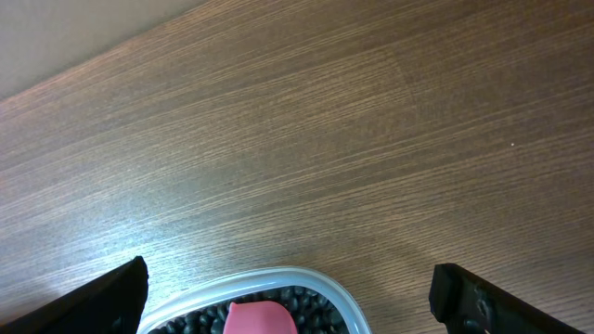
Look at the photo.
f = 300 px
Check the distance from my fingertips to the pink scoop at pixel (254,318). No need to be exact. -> Distance is 11 cm.
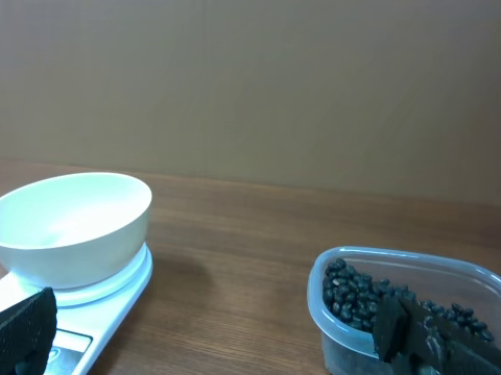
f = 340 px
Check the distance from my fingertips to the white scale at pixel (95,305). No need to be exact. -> Distance is 27 cm.
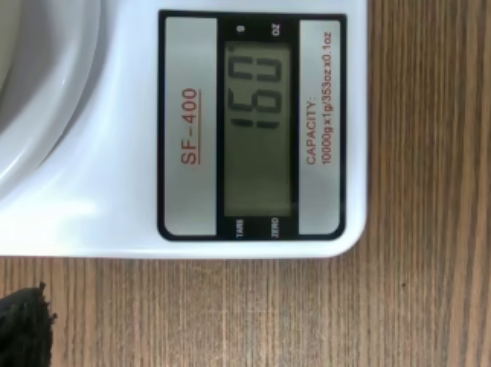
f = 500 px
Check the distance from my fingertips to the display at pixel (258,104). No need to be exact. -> Distance is 7 cm.
